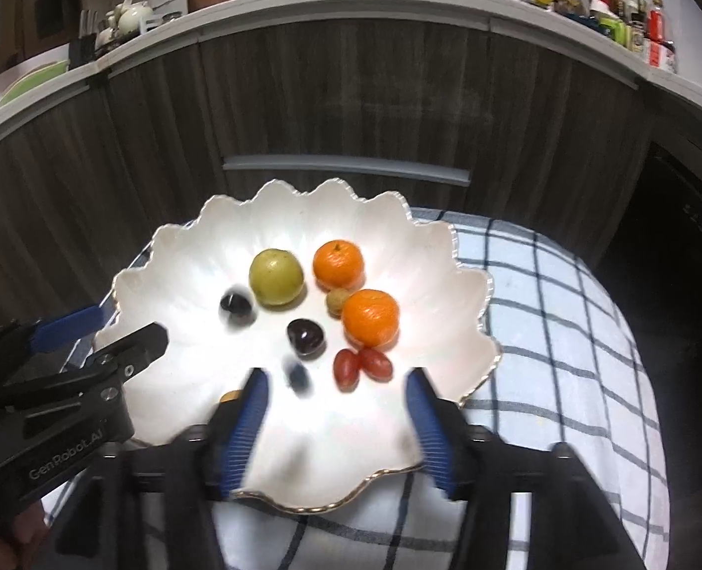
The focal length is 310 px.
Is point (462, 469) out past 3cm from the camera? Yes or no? Yes
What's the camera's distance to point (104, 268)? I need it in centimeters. 71.3cm
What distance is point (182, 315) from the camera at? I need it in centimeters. 24.0cm
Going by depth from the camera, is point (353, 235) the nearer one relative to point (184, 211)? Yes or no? Yes
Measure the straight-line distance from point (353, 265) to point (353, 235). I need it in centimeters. 5.0cm
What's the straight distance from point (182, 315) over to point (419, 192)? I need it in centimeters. 55.7cm
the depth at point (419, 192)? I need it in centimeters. 64.8cm
